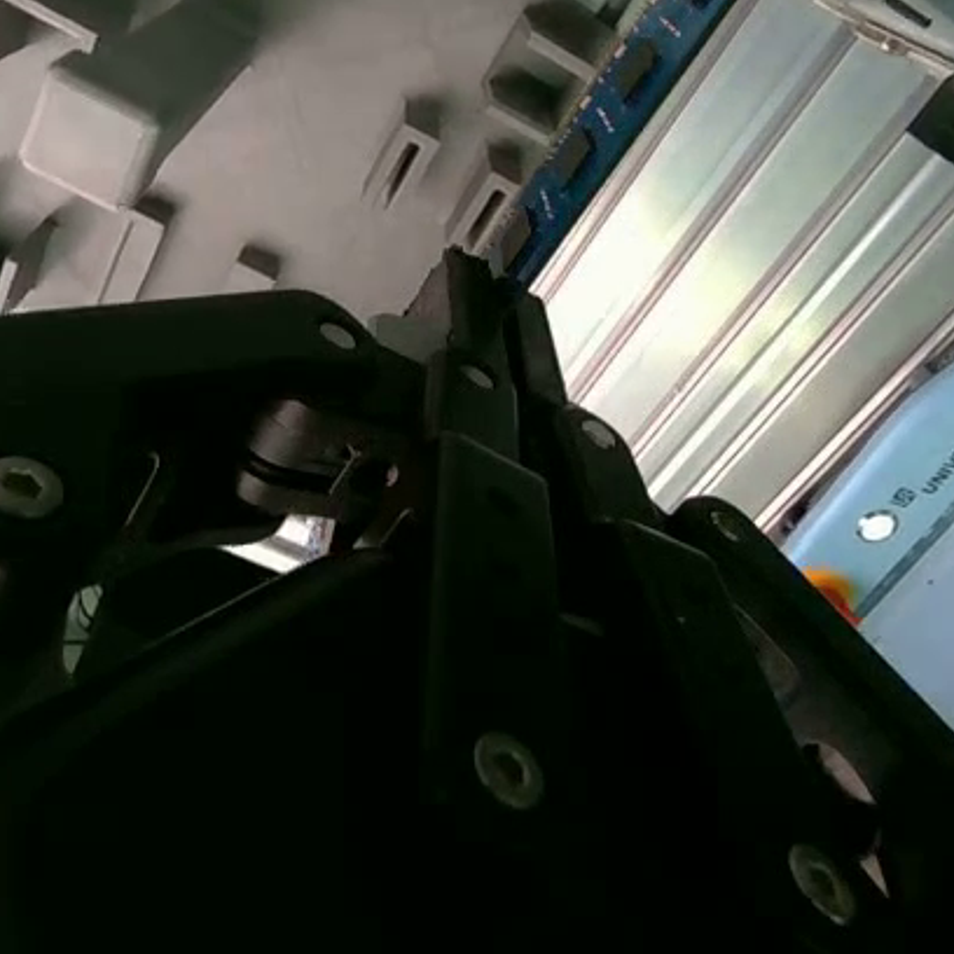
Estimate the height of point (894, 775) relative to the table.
Its height is 29.1 cm.
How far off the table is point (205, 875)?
It's 32.0 cm up.
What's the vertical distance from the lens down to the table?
The camera is at 35.1 cm.
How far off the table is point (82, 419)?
It's 28.4 cm up.
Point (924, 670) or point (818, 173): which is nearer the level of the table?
It's point (818, 173).
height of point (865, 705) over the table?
It's 28.4 cm up.
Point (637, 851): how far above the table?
It's 31.0 cm up.
